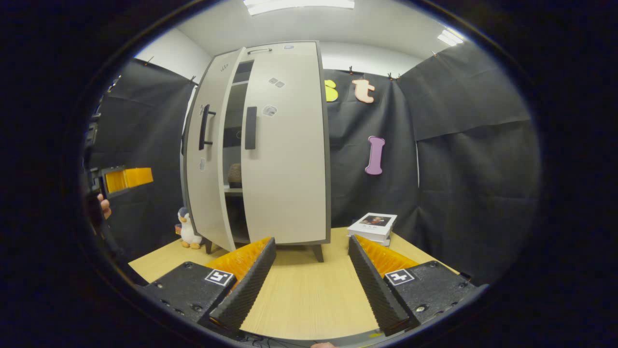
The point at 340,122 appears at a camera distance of 37.5 inches.
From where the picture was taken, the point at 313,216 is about 18.6 inches away.
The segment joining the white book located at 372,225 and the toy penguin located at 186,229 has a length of 33.6 inches.
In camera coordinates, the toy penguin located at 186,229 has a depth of 19.5 inches.
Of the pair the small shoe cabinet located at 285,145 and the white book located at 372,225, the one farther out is the white book.
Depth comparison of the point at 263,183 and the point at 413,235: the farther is the point at 413,235.
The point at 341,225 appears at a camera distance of 39.5 inches.
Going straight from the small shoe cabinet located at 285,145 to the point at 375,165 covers 28.7 inches.
